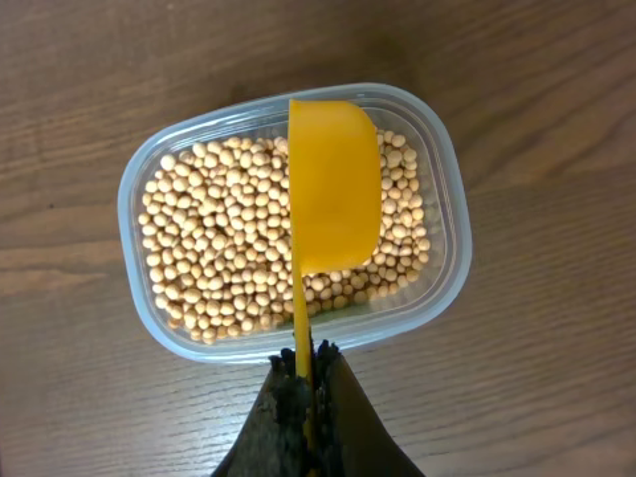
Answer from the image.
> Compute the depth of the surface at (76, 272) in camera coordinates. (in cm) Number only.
27.5
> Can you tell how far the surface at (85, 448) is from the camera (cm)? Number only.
27.4
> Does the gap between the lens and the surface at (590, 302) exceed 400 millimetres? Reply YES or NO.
NO.
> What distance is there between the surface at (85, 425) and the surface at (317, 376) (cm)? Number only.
26.1
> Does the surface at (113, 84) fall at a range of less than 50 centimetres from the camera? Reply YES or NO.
YES.
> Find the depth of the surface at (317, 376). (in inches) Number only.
3.4
